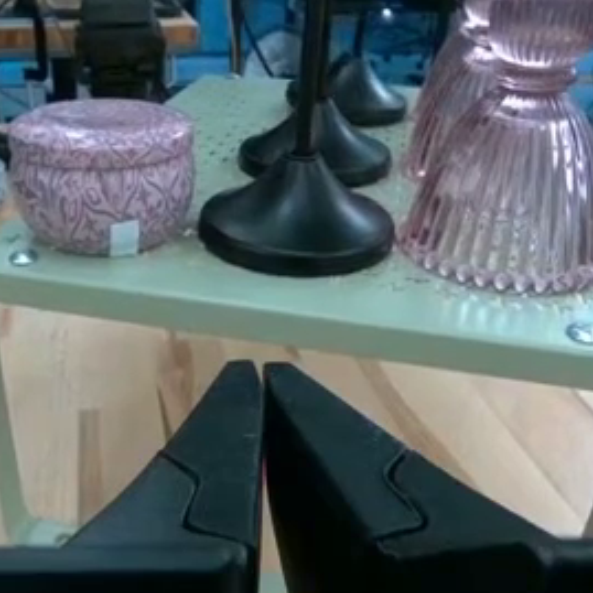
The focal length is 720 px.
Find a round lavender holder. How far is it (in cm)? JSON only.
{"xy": [104, 151], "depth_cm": 21.6}
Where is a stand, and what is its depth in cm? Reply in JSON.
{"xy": [289, 225], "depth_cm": 22.9}
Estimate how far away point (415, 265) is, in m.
0.232
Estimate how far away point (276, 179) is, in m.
0.238
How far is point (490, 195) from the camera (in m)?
0.217
